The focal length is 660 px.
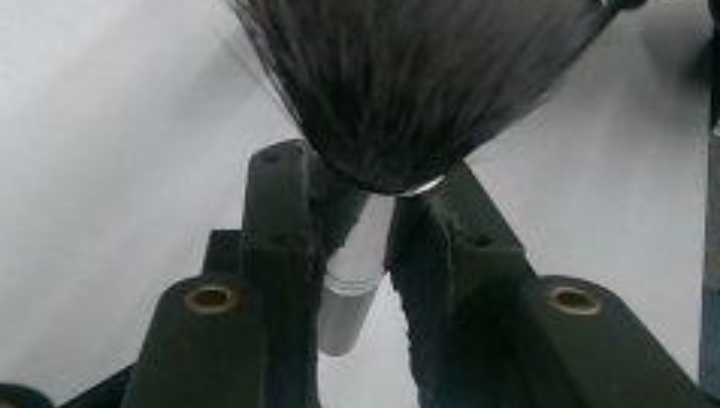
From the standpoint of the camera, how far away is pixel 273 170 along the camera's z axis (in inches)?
3.92

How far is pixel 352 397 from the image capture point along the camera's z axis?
0.612 feet

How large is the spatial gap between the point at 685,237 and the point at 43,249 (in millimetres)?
226

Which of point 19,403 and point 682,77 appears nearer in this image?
point 19,403

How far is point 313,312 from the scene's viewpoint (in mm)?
83

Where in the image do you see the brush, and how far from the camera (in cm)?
[394, 19], 6.8 cm

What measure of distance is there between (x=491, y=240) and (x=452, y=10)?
31 millimetres

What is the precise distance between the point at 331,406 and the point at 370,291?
83 mm

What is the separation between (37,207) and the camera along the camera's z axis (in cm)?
18.6

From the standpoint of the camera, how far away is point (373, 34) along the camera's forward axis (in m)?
0.07

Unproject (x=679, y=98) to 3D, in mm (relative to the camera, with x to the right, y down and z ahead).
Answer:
(143, -48, 308)

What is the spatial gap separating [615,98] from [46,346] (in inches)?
9.69

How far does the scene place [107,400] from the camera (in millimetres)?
67

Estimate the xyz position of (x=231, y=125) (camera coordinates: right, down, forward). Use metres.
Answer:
(-0.045, -0.027, 0.224)

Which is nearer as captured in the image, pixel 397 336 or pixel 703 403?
pixel 703 403

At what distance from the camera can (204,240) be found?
0.648 feet

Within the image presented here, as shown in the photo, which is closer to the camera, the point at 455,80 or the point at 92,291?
the point at 455,80

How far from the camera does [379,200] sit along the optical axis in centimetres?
8.2
